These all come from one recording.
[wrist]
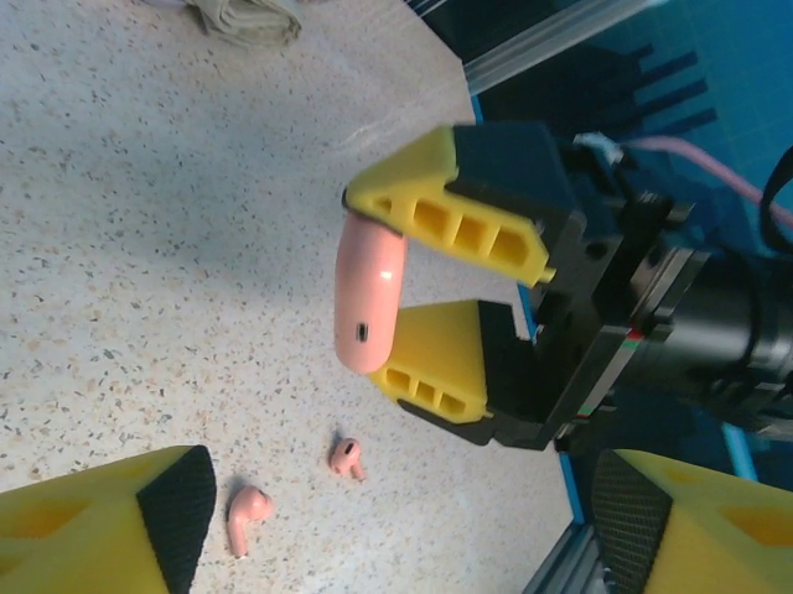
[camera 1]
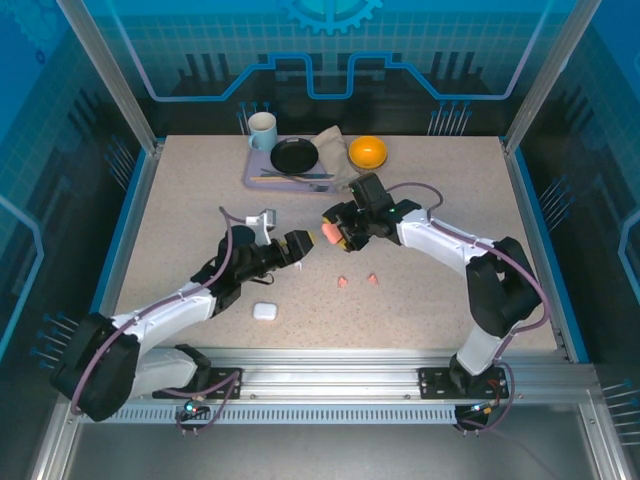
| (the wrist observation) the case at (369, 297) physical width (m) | 0.021 |
